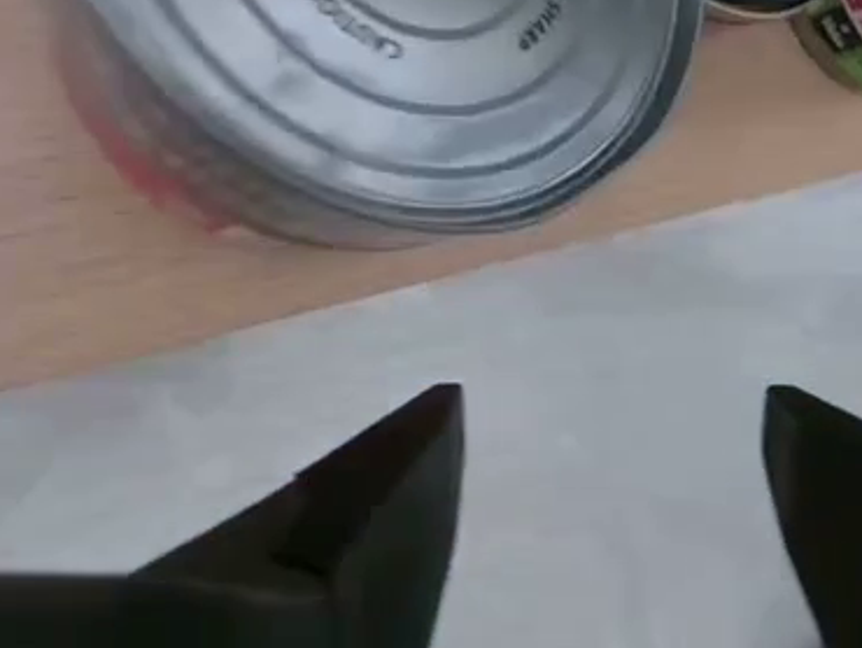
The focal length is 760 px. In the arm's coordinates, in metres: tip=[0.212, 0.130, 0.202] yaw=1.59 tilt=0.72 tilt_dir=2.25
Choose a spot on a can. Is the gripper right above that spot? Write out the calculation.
Can: pixel (376, 50)
Where the gripper would land: (258, 381)
Error right in the picture ≈ -0.038 m, after correcting for the viewing angle (in raw pixels, the point is right of the landing spot)
Error up in the picture ≈ 0.048 m
Picture right, in the arm's axes = (cos(yaw), sin(yaw)) = (cos(1.59), sin(1.59)) = (-0.019, 1.000)
Picture up, in the arm's axes = (-sin(yaw), cos(yaw)) = (-1.000, -0.019)
Move = error right × picture right + error up × picture up = -0.038 × (-0.019, 1.000) + 0.048 × (-1.000, -0.019) = (-0.047, -0.039) m
Target = tip + move = (0.212, 0.130) + (-0.047, -0.039) = (0.165, 0.091) m
Distance to move = √((-0.047)² + (-0.039)²) = 0.061 m
Lined up (within 0.02 m)? 0.061 ≥ 0.02, so no
